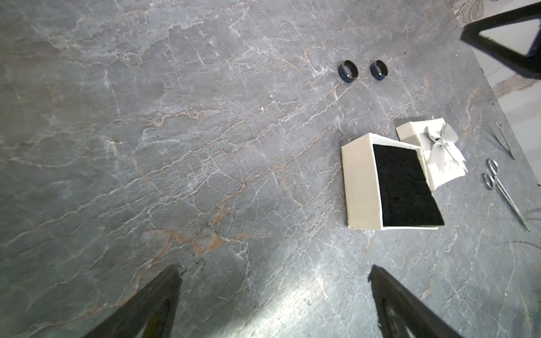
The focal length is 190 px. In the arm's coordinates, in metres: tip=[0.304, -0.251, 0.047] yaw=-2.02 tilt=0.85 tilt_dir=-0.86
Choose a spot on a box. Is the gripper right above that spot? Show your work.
Box: at (361, 178)
Going straight down, the gripper lands at: (252, 262)
Offset right in the image ≈ 0.085 m
Offset up in the image ≈ 0.056 m
Image right, in the arm's axes = (cos(yaw), sin(yaw)) = (cos(-2.02), sin(-2.02)) = (-0.434, -0.901)
Image up, in the arm's axes = (-sin(yaw), cos(yaw)) = (0.901, -0.434)
Move = offset right × image right + offset up × image up = 0.085 × (-0.434, -0.901) + 0.056 × (0.901, -0.434) = (0.014, -0.101) m
New position = tip + move = (0.304, -0.251) + (0.014, -0.101) = (0.318, -0.352) m
Distance to move = √(0.014² + (-0.101)²) = 0.102 m
Lined up (within 0.02 m)? 0.102 ≥ 0.02, so no
